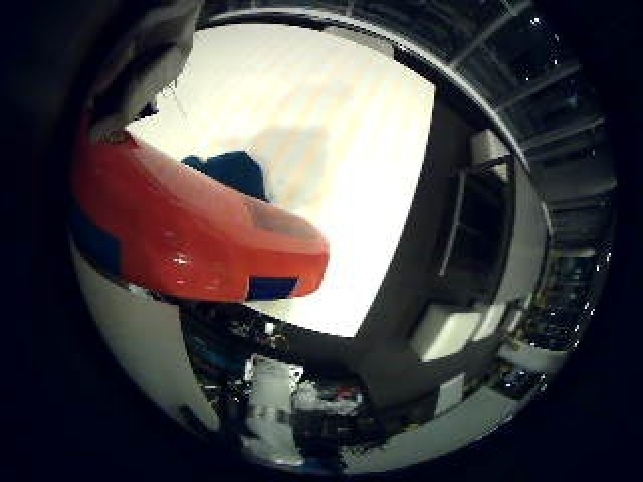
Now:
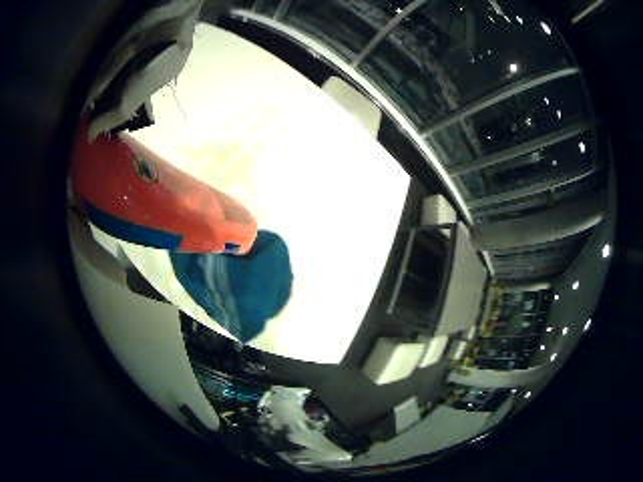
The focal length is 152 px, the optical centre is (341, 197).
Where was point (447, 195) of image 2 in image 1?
[497, 132]
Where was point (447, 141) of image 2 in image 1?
[481, 74]
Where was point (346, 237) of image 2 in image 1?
[343, 153]
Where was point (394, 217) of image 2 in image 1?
[419, 130]
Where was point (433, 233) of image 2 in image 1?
[486, 179]
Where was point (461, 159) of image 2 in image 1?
[500, 92]
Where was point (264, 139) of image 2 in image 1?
[238, 80]
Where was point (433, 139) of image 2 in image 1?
[465, 71]
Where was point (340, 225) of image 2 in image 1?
[332, 139]
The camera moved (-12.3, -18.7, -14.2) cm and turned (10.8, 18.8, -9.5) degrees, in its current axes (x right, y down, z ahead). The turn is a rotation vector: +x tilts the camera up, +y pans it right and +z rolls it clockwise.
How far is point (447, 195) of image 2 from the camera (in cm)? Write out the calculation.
Same point in image 1: (497, 132)
Lens distortion: too large to triangulate
Estimated depth ≈ 233.1 cm
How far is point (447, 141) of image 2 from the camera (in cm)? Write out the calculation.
Same point in image 1: (481, 74)
Lens distortion: too large to triangulate
Estimated depth ≈ 217.8 cm
